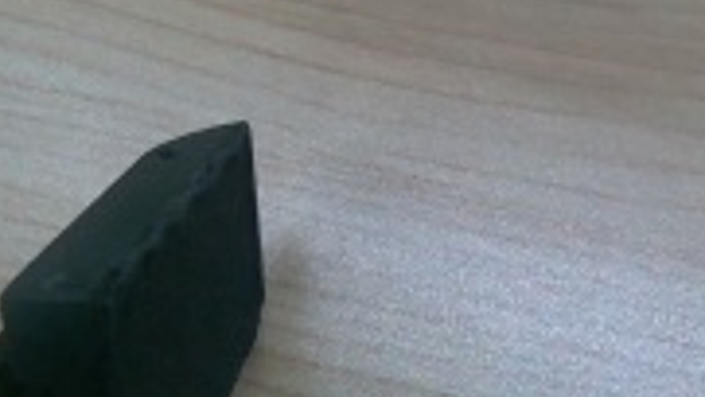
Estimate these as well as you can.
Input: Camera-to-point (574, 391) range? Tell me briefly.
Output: Point (574, 391) lies at roughly 0.099 m from the camera.
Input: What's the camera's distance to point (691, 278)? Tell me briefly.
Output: The picture puts point (691, 278) at a depth of 0.102 m.
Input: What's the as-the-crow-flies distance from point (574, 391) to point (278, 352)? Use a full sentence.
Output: The vector from point (574, 391) to point (278, 352) has a length of 0.036 m.
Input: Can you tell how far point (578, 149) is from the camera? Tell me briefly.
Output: Point (578, 149) sits 0.112 m from the camera.
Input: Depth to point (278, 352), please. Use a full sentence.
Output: From where the picture was taken, point (278, 352) is about 0.107 m away.
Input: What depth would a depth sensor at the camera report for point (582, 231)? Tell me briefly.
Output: The z-distance from the camera to point (582, 231) is 0.107 m.
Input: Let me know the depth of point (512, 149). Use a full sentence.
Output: Relative to the camera, point (512, 149) sits at a depth of 0.113 m.
